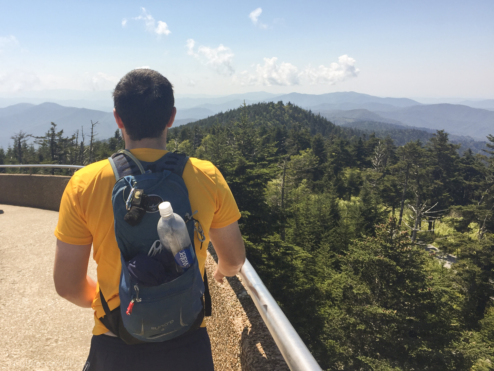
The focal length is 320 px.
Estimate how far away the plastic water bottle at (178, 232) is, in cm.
124.0
